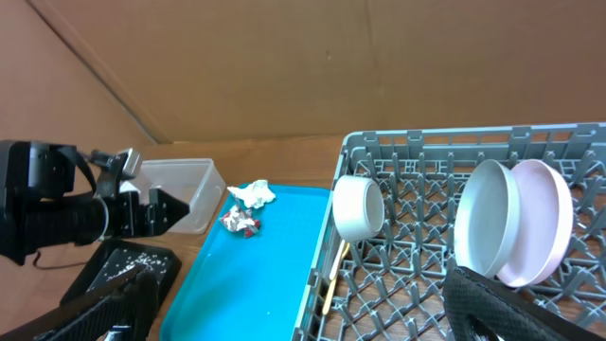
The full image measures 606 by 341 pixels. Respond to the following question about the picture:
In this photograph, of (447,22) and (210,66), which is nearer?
(447,22)

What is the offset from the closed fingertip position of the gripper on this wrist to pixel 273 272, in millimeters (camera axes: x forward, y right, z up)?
(552, -57, -182)

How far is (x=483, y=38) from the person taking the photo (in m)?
0.57

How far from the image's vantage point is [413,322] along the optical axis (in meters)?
0.47

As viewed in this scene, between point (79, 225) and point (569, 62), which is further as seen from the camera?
point (569, 62)

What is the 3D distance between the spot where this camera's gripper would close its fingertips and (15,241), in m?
0.37

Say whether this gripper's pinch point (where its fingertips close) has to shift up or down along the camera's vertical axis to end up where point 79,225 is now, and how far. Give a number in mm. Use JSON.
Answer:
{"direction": "down", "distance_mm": 34}

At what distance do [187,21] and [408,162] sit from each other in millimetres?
610

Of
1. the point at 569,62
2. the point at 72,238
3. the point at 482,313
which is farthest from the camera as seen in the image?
the point at 569,62

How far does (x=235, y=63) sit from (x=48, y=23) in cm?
56.5

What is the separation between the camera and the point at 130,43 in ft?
2.70

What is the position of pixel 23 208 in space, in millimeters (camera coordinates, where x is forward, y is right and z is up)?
(324, -295, -42)

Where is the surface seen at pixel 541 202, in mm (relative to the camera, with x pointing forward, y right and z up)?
(412, 326, -45)

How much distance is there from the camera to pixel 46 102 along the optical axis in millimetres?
888

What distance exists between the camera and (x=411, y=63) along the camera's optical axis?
0.65 m

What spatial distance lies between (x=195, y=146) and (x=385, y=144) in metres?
0.66

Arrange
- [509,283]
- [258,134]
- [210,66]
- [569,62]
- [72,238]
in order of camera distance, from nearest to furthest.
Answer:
[72,238], [509,283], [569,62], [210,66], [258,134]

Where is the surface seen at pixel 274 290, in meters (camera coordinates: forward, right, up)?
(0.619, -0.053, -0.244)

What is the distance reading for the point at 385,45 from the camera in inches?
24.86

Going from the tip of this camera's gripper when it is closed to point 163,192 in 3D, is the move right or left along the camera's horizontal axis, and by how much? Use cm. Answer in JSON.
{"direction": "left", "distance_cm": 19.9}

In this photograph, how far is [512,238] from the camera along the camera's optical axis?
379 mm

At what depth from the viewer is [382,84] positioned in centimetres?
70.6

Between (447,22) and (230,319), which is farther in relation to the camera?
(230,319)

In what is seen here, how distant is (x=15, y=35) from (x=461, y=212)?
1.16m

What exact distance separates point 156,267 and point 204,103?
478 mm

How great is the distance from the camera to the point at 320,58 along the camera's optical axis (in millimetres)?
697

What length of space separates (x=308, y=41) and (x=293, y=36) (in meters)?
0.04
